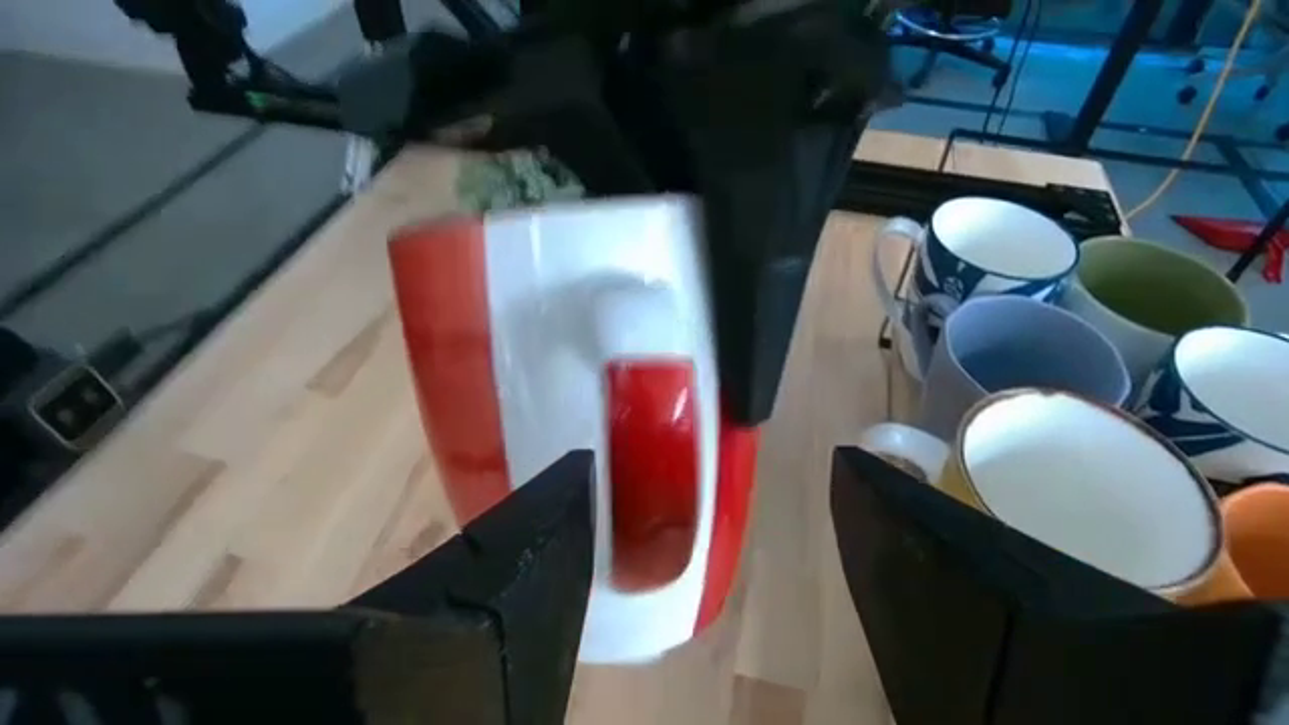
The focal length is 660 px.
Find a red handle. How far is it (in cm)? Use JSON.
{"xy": [651, 383], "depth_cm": 10.2}
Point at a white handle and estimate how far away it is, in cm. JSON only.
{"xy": [893, 440], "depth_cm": 28.2}
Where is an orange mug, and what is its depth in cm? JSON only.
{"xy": [1255, 506], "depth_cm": 27.9}
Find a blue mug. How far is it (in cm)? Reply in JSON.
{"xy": [995, 250], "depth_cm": 37.2}
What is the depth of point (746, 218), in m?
0.132
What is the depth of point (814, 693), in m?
0.349
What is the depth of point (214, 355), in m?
0.507
